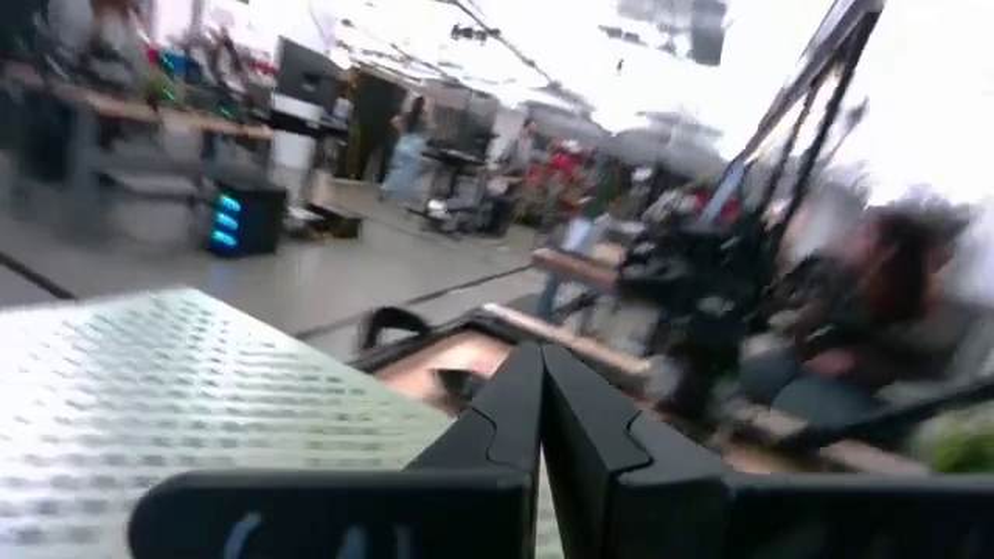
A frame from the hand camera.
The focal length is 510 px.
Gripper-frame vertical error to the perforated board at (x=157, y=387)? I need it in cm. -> Down 6.0 centimeters
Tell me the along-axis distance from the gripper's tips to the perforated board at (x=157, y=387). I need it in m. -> Approximately 0.089 meters
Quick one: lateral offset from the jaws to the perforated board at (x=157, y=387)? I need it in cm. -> Left 15.8 centimeters
